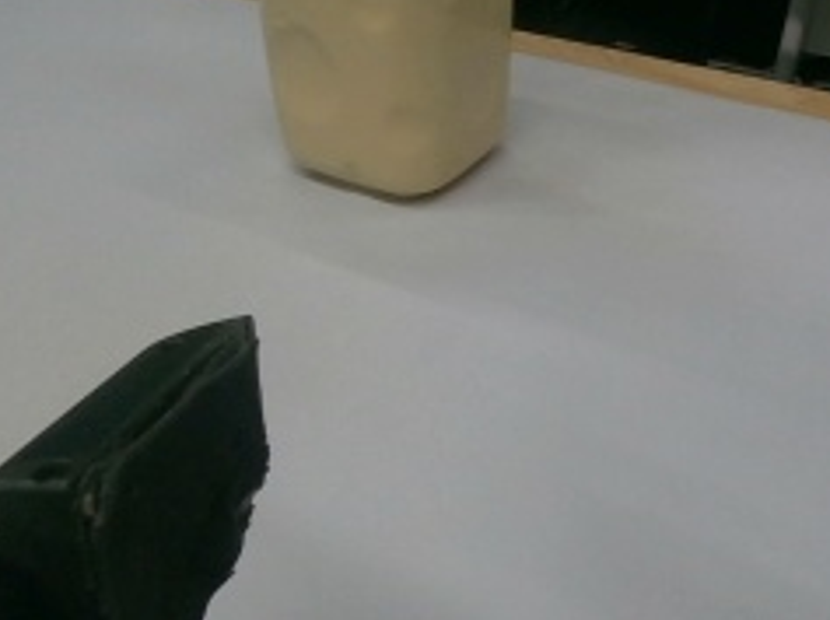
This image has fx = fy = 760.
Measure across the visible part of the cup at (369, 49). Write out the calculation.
True span ≈ 9.7 cm
Endpoints: (267, 49), (509, 49)
Span in the image = 509 - 267 = 242 px
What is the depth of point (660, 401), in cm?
22.8
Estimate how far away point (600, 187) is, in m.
0.333
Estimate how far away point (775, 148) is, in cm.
36.8
